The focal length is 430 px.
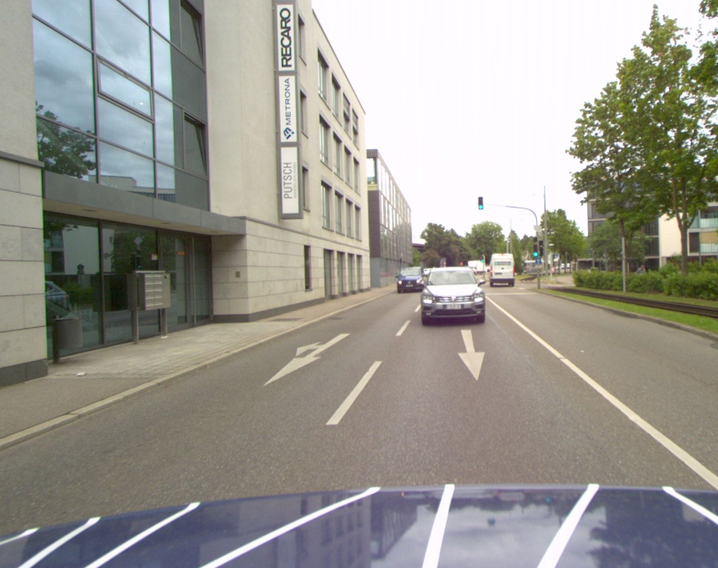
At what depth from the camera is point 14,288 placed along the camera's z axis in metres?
7.40

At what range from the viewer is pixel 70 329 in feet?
28.4

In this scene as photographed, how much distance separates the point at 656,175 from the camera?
18.6m

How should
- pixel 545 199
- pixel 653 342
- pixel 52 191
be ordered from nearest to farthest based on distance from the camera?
pixel 52 191, pixel 653 342, pixel 545 199

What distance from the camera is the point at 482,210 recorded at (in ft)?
92.2

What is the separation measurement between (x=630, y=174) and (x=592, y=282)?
8.01 m

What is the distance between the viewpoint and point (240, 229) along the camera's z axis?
13995mm

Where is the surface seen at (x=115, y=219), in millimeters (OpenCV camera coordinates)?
(-4459, -1247, 9311)

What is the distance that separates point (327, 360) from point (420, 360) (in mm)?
1853

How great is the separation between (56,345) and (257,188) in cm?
817

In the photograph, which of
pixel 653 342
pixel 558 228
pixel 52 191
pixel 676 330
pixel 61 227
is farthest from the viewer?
pixel 558 228

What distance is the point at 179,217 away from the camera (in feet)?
36.5

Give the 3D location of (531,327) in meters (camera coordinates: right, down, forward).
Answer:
(4.90, 1.25, 11.36)

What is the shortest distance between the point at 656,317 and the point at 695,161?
9358mm

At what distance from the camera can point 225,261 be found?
47.5 feet

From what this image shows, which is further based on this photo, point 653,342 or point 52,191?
point 653,342

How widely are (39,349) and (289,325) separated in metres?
6.90

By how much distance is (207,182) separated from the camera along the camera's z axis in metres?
14.4

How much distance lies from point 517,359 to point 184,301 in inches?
377

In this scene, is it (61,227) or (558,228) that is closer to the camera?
(61,227)

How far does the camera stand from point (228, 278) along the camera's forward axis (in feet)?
47.5

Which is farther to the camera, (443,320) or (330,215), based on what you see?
(330,215)

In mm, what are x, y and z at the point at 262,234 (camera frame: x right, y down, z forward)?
(-3081, -1706, 15513)
